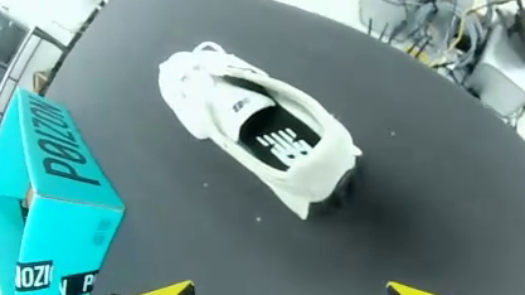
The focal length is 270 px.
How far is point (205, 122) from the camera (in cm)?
23.6
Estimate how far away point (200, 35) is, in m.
0.370
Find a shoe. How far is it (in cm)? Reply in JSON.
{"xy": [280, 134], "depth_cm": 25.9}
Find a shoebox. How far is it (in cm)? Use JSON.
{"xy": [67, 232], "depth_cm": 24.8}
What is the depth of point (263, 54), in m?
0.332
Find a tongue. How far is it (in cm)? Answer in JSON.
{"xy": [234, 104], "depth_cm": 22.8}
